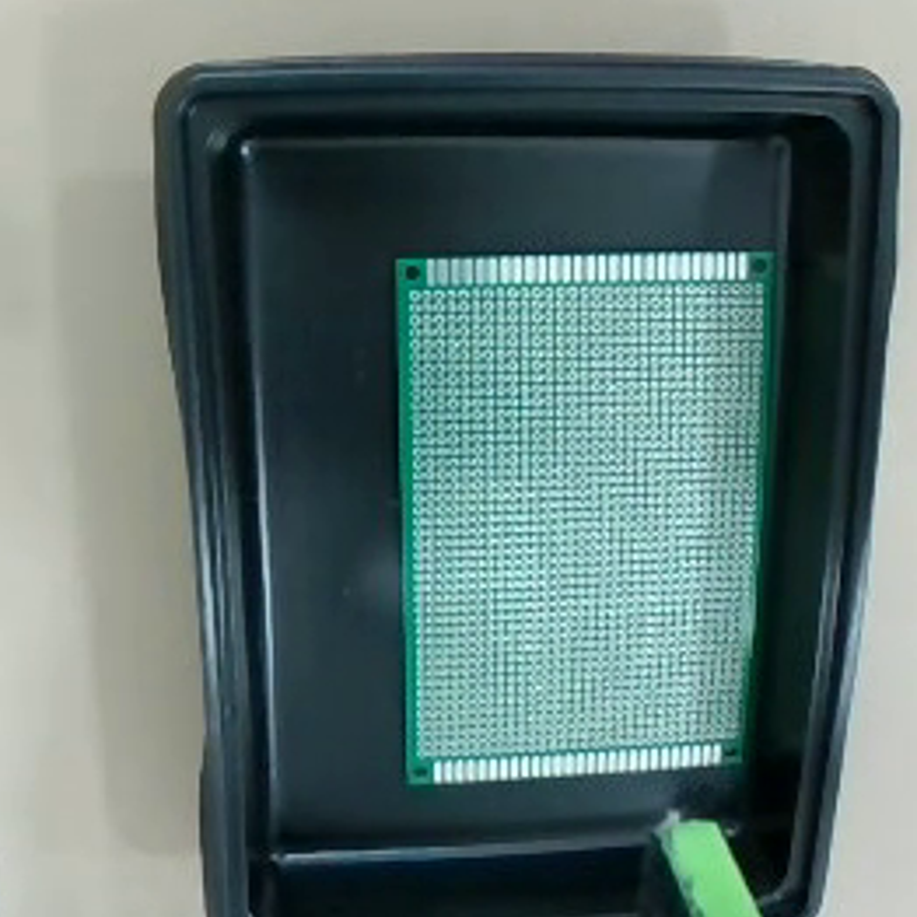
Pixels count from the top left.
Query: Jaw opening for the flat BCB? Reply in plain English.
Result: 7.9 centimetres or so.
Query: How far does the camera sit from the flat BCB? Reply in plain English.
Result: It's roughly 26.4 centimetres from the lens.
